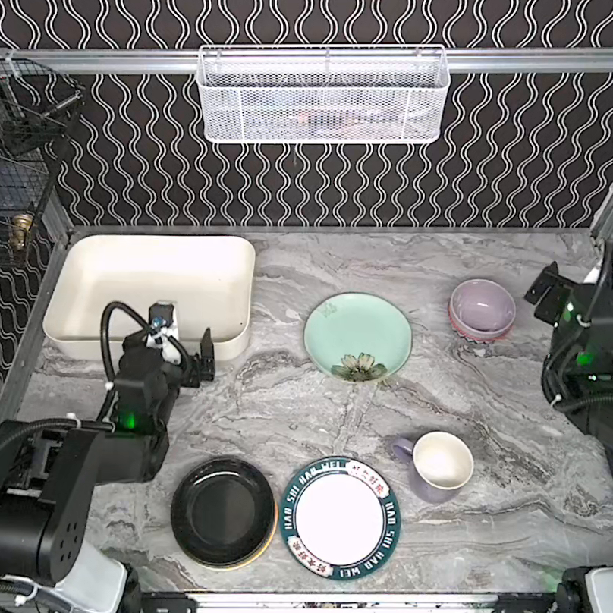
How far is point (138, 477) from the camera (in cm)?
67.0
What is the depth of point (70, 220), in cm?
125.0
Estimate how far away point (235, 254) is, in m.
1.110
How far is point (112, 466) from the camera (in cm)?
60.2
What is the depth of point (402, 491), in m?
0.878
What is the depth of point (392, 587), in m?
0.794
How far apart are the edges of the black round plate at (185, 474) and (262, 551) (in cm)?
16.0
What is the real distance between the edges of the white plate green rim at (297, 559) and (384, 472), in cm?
18.0
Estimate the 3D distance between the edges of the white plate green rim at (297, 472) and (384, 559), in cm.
17.4
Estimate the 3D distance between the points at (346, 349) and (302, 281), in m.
0.194
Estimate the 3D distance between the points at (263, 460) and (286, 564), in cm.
16.3
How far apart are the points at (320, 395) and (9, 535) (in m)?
0.591
